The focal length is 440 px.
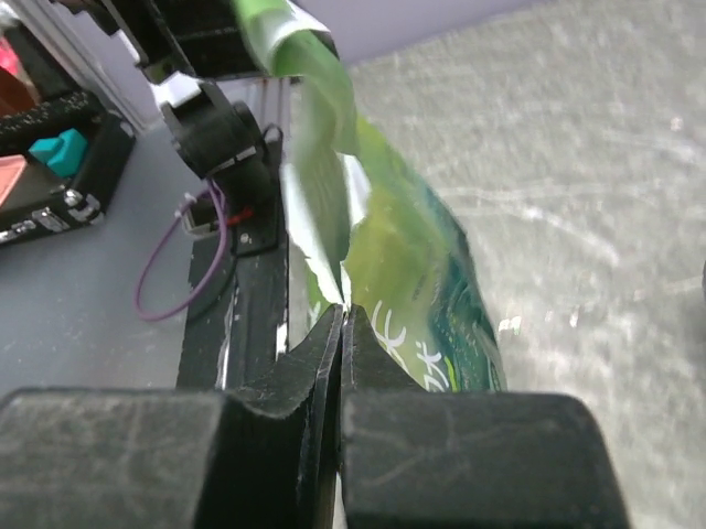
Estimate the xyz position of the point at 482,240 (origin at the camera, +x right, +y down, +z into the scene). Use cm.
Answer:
(12.0, -2.1, 43.1)

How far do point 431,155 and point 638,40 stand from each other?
0.998 ft

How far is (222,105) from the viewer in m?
0.448

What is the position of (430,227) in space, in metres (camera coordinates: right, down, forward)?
(0.030, -0.015, 0.186)

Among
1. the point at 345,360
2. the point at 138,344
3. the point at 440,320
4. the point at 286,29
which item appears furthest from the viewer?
the point at 138,344

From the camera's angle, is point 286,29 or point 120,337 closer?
point 286,29

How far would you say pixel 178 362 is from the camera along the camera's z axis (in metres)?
0.445

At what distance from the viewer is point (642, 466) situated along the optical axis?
11.34 inches

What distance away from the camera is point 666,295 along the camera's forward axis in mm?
348

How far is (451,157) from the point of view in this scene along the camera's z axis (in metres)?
0.511

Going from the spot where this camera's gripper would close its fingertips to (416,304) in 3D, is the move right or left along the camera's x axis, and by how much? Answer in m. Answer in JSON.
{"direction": "right", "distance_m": 0.026}

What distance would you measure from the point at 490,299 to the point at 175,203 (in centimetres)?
45.0

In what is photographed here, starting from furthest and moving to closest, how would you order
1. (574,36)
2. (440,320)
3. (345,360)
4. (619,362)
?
(574,36) → (619,362) → (440,320) → (345,360)

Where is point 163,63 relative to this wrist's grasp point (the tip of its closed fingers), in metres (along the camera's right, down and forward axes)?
(-0.099, -0.123, 0.077)

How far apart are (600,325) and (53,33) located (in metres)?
0.801

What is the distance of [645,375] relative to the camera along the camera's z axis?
31.9cm

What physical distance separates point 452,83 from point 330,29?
9.23 inches

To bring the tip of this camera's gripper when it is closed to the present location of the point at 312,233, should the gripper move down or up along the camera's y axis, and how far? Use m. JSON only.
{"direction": "up", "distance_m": 0.028}

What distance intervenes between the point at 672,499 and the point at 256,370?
333 millimetres

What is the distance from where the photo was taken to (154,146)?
716 millimetres

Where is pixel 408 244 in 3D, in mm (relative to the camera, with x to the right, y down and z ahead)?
(18, -7, 163)

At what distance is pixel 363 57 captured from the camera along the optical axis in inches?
28.53

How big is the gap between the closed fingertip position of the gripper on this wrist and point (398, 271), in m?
0.025

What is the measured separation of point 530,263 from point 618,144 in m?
0.177

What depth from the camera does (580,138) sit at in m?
0.472

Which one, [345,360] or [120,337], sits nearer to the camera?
[345,360]

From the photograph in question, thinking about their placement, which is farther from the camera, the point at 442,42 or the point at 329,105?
the point at 442,42
